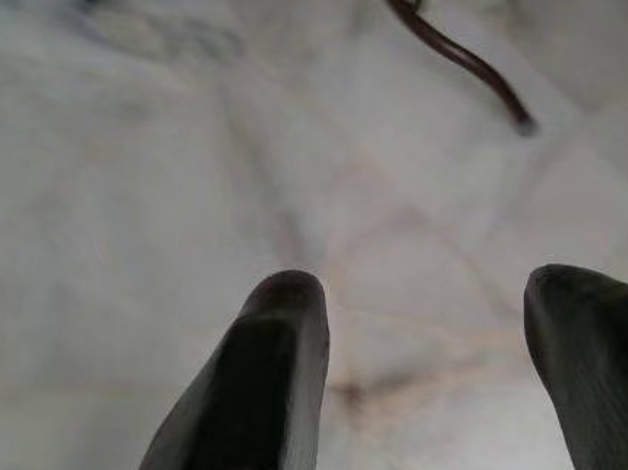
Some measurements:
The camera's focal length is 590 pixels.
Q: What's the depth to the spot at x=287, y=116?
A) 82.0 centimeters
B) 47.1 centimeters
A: A) 82.0 centimeters
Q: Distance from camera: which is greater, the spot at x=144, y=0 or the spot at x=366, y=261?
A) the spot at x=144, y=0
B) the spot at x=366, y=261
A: A) the spot at x=144, y=0
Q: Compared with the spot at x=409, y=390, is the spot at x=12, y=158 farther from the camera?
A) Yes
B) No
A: A) Yes
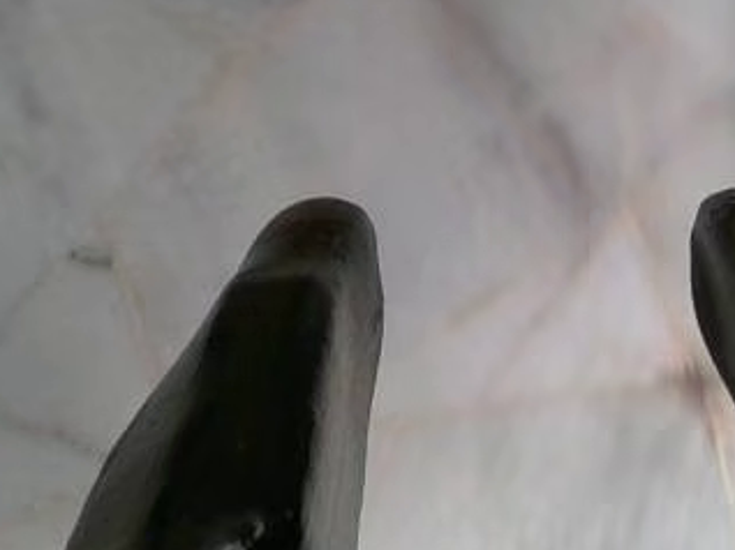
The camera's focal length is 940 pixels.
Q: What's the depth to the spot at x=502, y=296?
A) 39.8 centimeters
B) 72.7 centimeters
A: B) 72.7 centimeters
